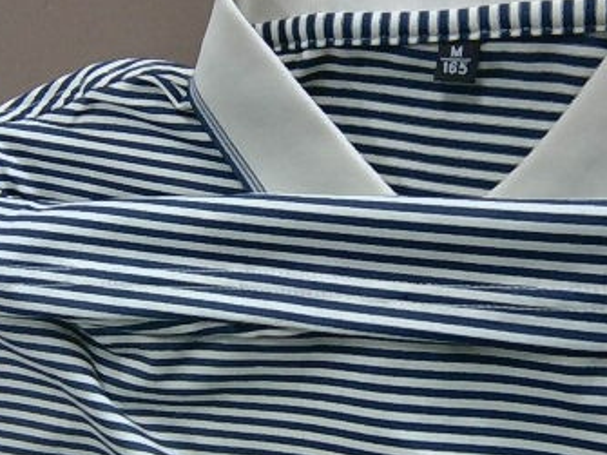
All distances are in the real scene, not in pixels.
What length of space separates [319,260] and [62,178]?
12.6cm

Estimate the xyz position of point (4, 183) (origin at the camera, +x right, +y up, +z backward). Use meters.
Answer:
(-0.128, 0.018, -0.364)

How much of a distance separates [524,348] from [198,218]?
0.127 metres

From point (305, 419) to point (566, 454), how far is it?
0.096 meters

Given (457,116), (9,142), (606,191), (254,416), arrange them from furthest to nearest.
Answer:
1. (9,142)
2. (254,416)
3. (457,116)
4. (606,191)

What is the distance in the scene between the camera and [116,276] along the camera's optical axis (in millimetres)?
328

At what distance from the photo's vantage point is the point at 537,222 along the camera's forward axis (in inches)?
10.64

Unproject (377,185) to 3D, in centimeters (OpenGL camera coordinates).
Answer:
(2.6, 1.5, -29.6)

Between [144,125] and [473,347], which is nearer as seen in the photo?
[473,347]

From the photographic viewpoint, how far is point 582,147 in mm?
271

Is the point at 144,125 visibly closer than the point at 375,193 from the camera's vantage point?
No

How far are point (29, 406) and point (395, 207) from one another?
18.2cm

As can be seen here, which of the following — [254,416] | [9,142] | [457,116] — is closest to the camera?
[457,116]

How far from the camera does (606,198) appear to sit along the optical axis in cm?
26.8

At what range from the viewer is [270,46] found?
12.43 inches

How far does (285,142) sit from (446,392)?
0.107m

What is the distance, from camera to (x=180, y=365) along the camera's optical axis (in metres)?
0.332

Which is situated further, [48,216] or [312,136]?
[48,216]

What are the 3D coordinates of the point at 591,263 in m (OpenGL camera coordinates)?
(0.092, -0.012, -0.265)

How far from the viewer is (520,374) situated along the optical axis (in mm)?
280

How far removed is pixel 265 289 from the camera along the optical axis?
307 millimetres

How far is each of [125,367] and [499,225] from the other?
0.163 metres

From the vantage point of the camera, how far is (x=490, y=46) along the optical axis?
285mm
